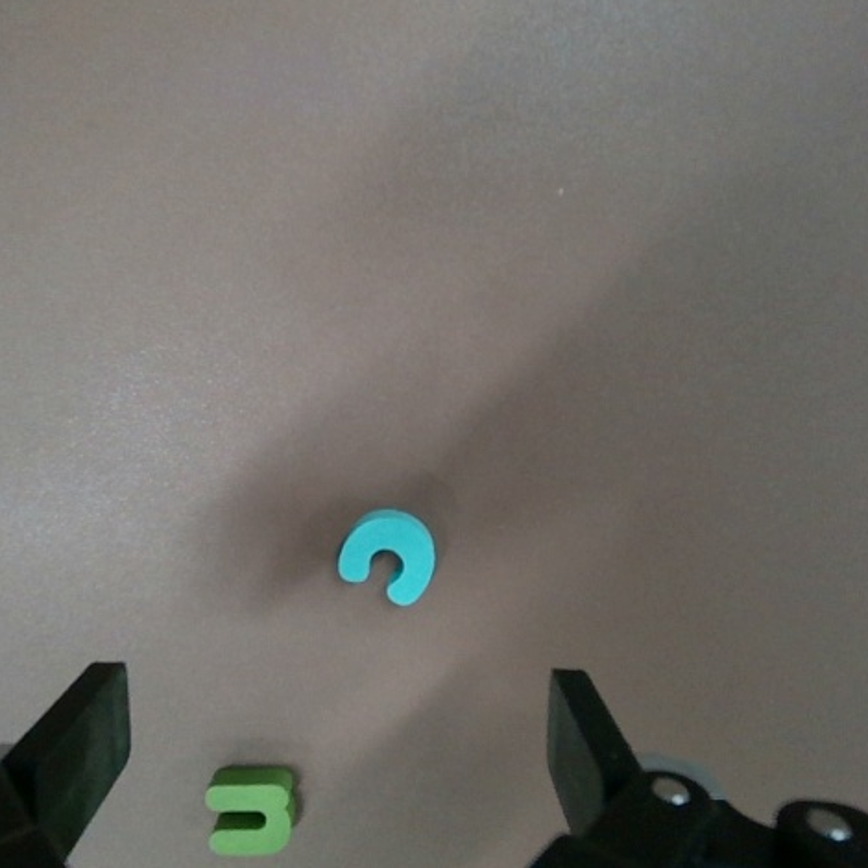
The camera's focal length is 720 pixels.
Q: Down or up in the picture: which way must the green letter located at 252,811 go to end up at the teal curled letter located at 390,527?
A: Up.
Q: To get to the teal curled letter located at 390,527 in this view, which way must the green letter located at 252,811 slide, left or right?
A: Right.
